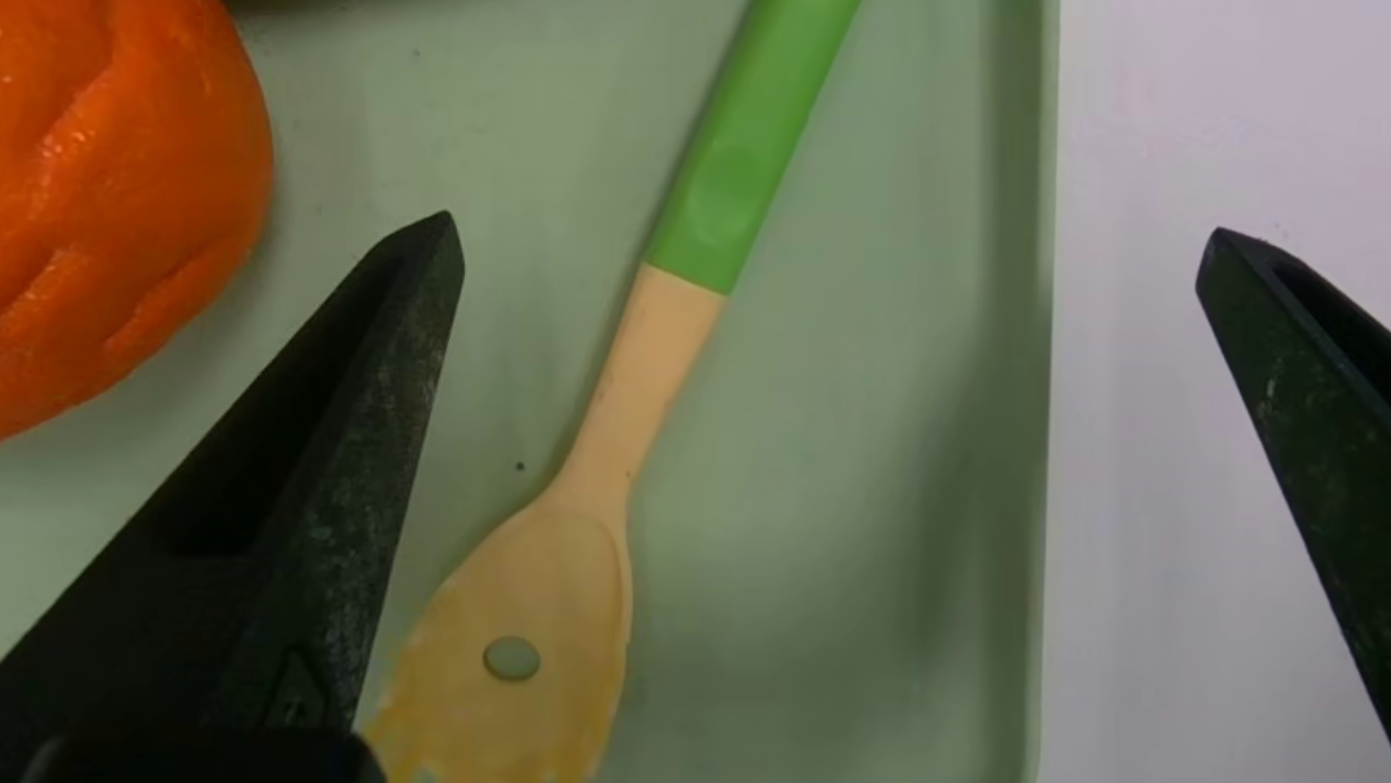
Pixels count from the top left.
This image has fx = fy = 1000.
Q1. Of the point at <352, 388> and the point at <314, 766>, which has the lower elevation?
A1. The point at <352, 388>

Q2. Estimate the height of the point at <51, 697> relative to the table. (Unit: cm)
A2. Roughly 10.4 centimeters

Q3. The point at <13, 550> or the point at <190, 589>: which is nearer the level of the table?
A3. The point at <13, 550>

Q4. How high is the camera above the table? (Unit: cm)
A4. Roughly 16.3 centimeters

